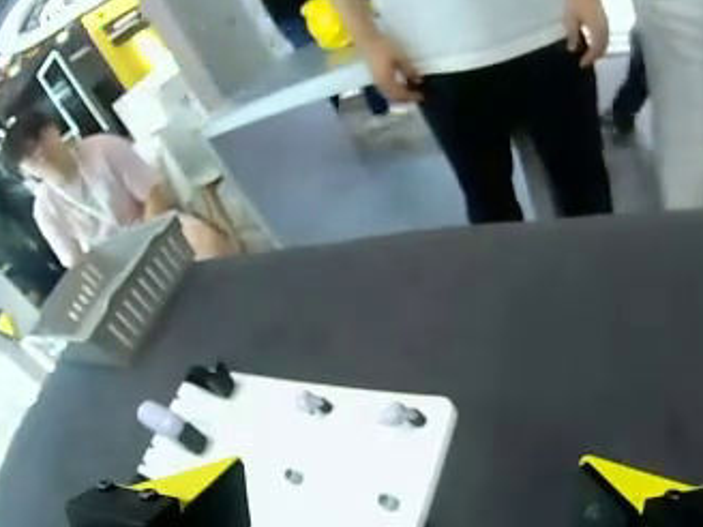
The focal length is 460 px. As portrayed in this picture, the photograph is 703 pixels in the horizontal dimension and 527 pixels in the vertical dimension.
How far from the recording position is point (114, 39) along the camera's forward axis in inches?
173.08

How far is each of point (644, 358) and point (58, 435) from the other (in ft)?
2.388

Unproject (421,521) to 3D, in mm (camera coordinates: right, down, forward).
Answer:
(37, 153, 237)

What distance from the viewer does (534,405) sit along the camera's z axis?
0.258 meters

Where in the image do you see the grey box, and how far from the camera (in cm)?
[118, 285], 55.5 cm

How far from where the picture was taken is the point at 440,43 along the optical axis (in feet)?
2.368

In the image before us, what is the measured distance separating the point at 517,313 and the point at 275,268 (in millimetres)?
307

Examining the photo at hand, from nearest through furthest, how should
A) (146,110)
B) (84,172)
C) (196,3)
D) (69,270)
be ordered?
(69,270), (84,172), (196,3), (146,110)

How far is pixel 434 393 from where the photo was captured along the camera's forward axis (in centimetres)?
30.6

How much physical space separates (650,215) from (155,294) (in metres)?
0.613

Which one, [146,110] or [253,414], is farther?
[146,110]

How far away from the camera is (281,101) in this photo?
1.312m

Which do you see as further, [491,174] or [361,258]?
[491,174]

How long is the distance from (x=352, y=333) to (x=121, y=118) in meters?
5.086

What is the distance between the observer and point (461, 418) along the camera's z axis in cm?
27.9

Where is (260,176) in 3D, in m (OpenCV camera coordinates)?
(-0.380, -0.358, 1.827)

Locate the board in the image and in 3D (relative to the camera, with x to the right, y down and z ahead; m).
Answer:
[335, 493], at (-0.015, 0.153, 0.277)

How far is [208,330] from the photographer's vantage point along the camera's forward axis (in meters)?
0.515

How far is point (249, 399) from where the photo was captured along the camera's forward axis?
15.26 inches
